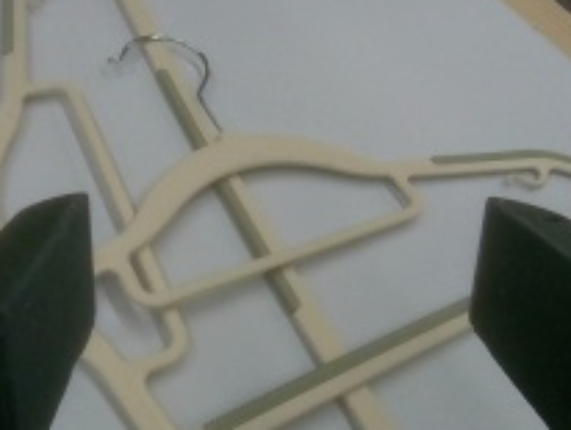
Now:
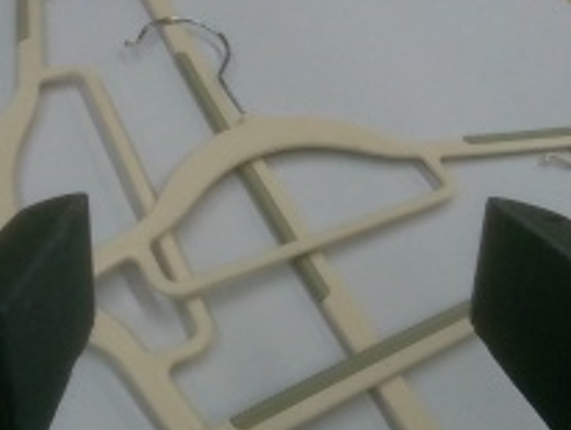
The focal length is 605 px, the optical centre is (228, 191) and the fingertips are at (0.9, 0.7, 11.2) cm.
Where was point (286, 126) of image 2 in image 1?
[263, 143]
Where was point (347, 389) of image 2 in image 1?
[316, 398]
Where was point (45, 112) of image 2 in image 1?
[28, 126]
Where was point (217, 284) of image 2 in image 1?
[193, 295]
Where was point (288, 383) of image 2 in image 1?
[259, 391]
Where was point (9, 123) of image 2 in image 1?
out of view
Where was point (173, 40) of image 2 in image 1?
[154, 57]
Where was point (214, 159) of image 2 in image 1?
[193, 174]
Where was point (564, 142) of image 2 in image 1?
[525, 164]
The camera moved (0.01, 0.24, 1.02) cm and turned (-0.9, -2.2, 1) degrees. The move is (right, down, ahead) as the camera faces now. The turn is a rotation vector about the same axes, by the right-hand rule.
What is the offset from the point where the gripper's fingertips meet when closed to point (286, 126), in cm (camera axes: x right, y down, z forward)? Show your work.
Same point in image 1: (263, 143)
Lens distortion: small
Without the rotation = (263, 143) rotated by (0.9, 2.2, -1) degrees = (286, 132)
Disparity in y = 132 - 126 = 6 px, too small to triangulate
Depth ≈ 28.6 cm
Right of the camera = (x - centre x) · depth / focal length = (286 - 228) · 28.6 / 605 = 2.7 cm
Down from the camera = (y - centre y) · depth / focal length = (126 - 191) · 28.6 / 605 = -3.1 cm
Offset = (right, down, depth) - fingertips = (2.7, -3.1, 28.6) - (0.9, 0.7, 11.2) = (1.8, -3.8, 17.4) cm
If I closed now, would that point be between the fingertips? no
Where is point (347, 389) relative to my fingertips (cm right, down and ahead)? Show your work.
Same point in image 1: (316, 398)
Lens distortion: small
Without the rotation = (316, 398) rotated by (0.9, 2.2, -1) degrees = (343, 387)
Disparity in x = 343 - 347 = -4 px, too small to triangulate
Depth ≈ 21.6 cm
Right of the camera = (x - centre x) · depth / focal length = (347 - 228) · 21.6 / 605 = 4.2 cm
Down from the camera = (y - centre y) · depth / focal length = (389 - 191) · 21.6 / 605 = 7.1 cm
Offset = (right, down, depth) - fingertips = (4.2, 7.1, 21.6) - (0.9, 0.7, 11.2) = (3.3, 6.4, 10.4) cm
If I closed now, would that point be between the fingertips? no
